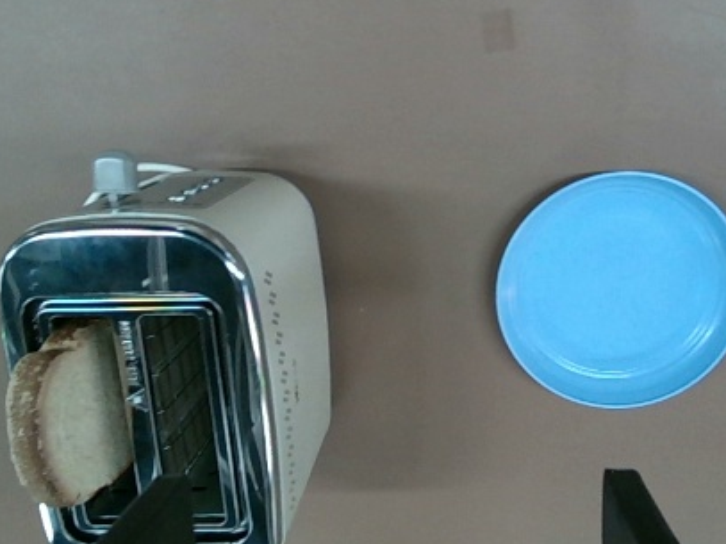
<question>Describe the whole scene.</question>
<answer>A toaster with pale sides and a shiny metal top stands on the left, with a slice of bread sticking out of one slot. A round, empty blue plate lies to the right on a plain greyish-brown surface. Two dark gripper fingers show at the bottom edge.</answer>
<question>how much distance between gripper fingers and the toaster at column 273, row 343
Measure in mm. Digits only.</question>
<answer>270</answer>
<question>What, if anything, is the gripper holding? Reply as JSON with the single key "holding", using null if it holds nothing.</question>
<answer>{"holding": null}</answer>
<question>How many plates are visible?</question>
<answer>One plate</answer>
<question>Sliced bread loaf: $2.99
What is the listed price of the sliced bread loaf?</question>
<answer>$2.99</answer>
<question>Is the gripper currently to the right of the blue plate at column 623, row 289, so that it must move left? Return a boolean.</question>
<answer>False</answer>
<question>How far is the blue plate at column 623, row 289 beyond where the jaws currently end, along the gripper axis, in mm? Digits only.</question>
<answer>396</answer>
